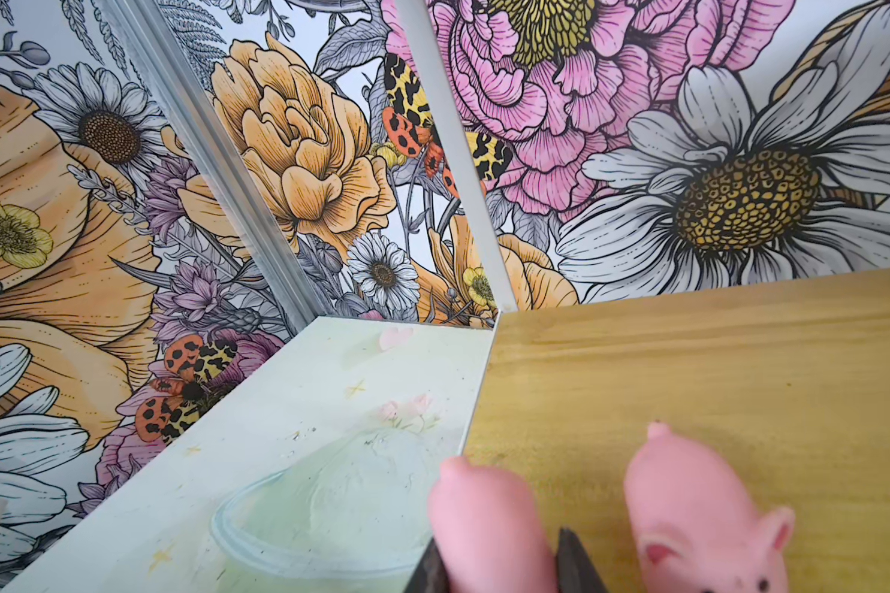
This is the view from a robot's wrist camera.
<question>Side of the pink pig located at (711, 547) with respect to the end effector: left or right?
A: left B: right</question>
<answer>B</answer>
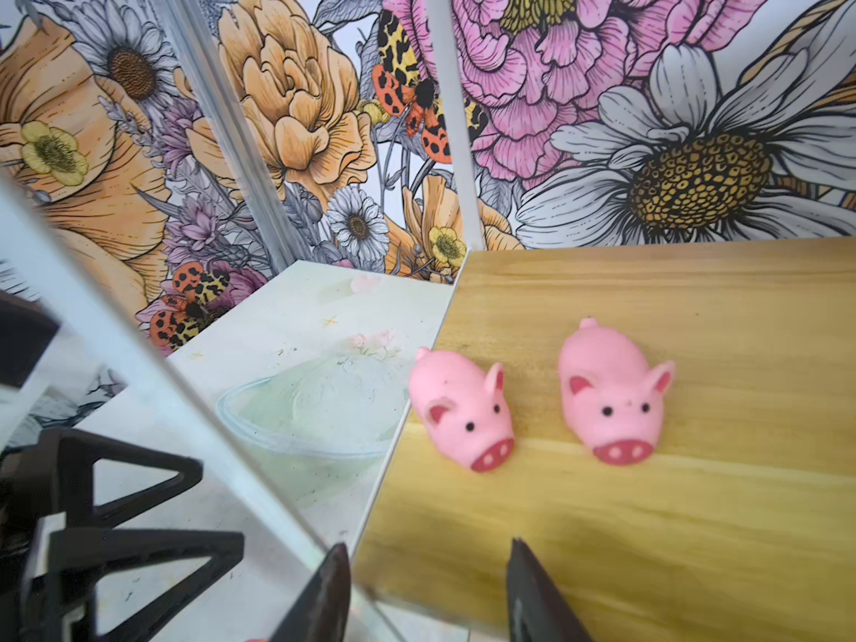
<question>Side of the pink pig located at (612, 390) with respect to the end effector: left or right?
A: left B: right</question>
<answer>B</answer>
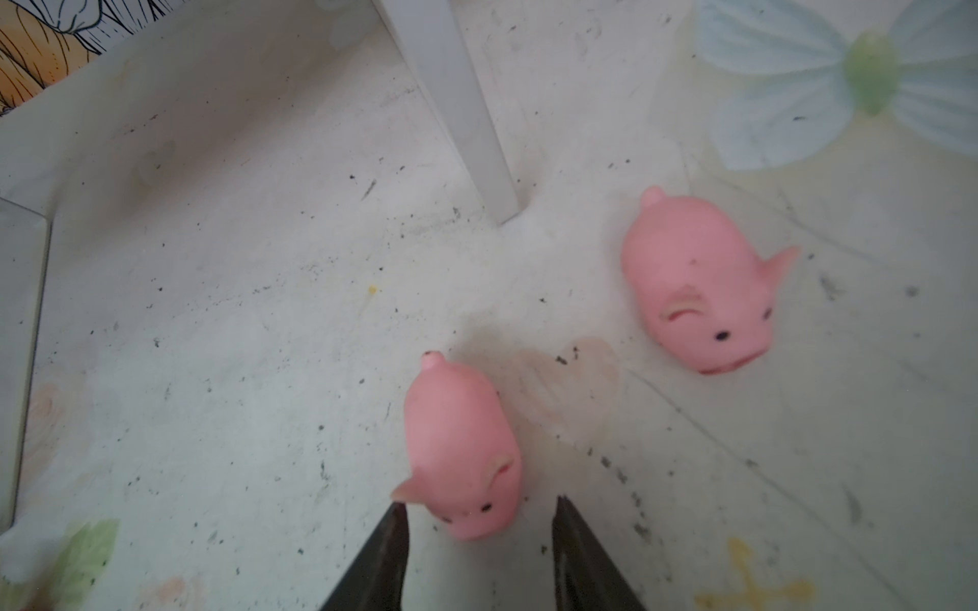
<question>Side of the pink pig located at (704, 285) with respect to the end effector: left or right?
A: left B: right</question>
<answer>B</answer>
